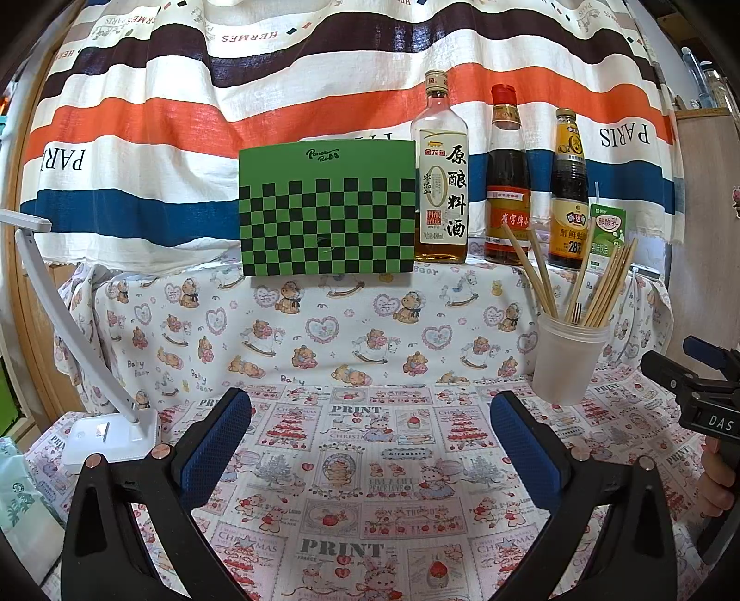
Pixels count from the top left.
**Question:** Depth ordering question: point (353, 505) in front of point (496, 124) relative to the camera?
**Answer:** Yes.

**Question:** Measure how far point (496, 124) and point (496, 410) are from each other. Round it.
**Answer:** Roughly 36 cm.

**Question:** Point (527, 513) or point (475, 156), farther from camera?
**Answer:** Point (475, 156).

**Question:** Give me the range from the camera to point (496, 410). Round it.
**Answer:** Roughly 10 cm.

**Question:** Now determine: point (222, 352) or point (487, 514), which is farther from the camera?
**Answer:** Point (222, 352).

